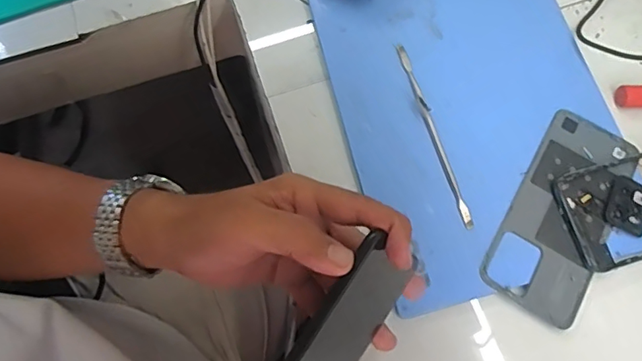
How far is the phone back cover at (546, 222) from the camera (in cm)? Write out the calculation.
Edges: (606, 130), (519, 306)
Real size ≈ 15.3 cm
Apparent size = √((606 - 519)² + (306 - 130)²) = 196 px
Focal length ≈ 500 px
Distance from the camera = focal length × real size / apparent size = 500 × 15.3 / 196 = 39.0 cm
